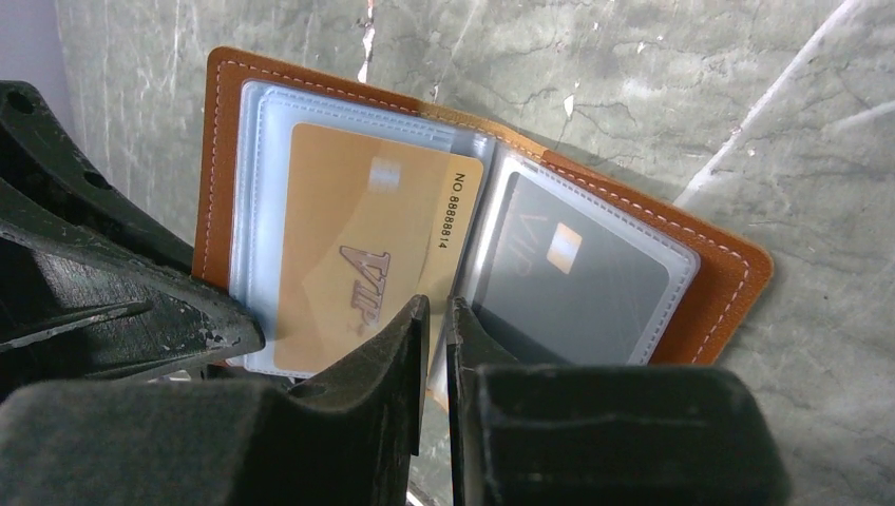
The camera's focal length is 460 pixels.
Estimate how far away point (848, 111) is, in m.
0.08
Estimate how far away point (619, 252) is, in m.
0.11
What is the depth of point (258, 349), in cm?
15.0
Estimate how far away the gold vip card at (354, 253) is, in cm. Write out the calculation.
Actual span ≈ 5.4 cm
Edges: (282, 248), (457, 262)
Span in pixels = sqrt((457 - 282)^2 + (262 - 248)^2) = 176 px
Depth = focal length * actual span / span in pixels = 460 * 5.4 / 176 = 14.1 cm
